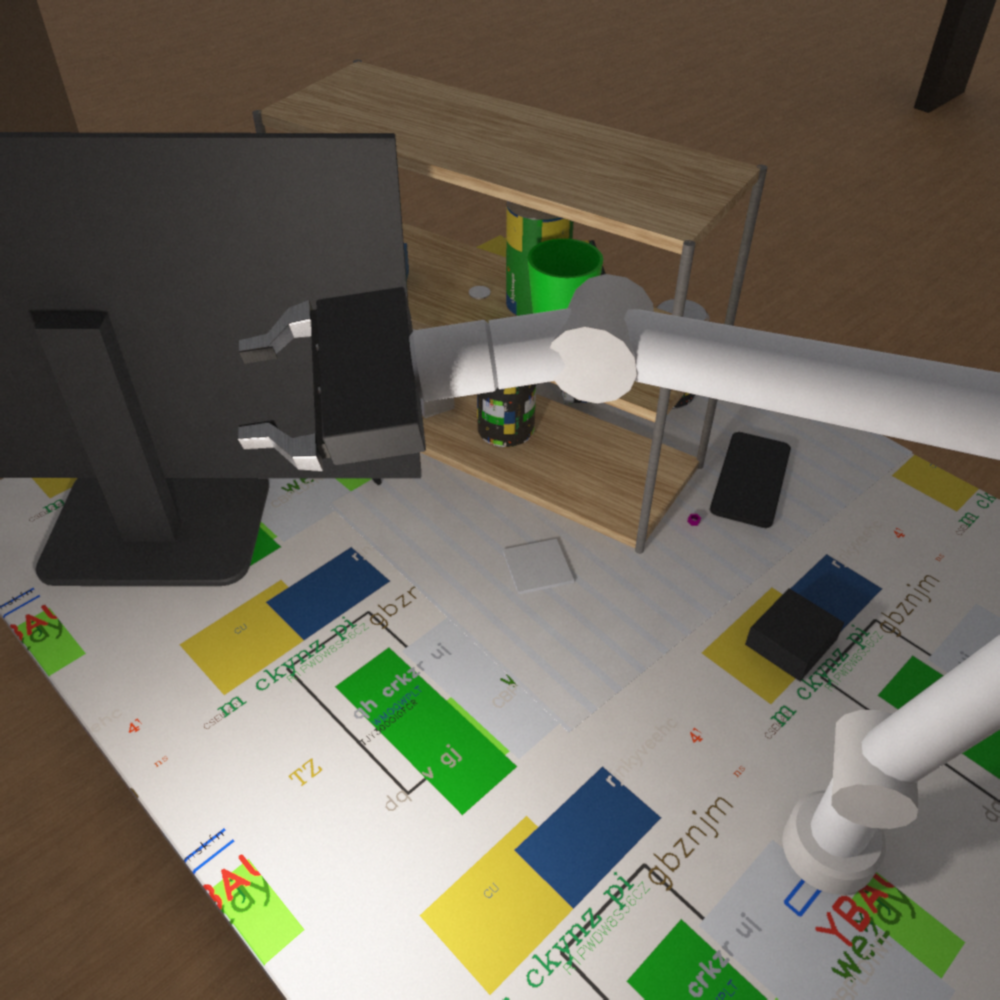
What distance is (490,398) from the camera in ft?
3.428

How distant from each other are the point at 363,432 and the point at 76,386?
16.57 inches

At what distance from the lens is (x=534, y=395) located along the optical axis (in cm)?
106.4

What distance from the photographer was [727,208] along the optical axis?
79.4 cm

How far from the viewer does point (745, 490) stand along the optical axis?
1.053m

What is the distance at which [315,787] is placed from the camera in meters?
0.807

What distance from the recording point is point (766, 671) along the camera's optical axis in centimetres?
89.3

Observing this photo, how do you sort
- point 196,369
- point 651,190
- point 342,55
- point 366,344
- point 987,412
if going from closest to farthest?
point 987,412 → point 366,344 → point 651,190 → point 196,369 → point 342,55

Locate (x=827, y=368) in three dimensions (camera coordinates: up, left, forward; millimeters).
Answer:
(72, -178, 511)

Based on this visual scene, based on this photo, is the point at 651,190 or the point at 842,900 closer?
the point at 842,900

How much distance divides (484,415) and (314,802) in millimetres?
468

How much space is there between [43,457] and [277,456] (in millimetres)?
236

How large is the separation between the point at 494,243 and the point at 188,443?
27.06 inches

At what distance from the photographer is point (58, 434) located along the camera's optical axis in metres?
0.922

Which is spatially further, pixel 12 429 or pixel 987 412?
pixel 12 429

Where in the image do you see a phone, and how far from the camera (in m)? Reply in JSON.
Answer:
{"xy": [751, 480], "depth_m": 1.065}

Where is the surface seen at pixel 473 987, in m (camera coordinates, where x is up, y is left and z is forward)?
(-0.361, 0.020, 0.695)

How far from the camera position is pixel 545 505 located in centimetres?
104.1
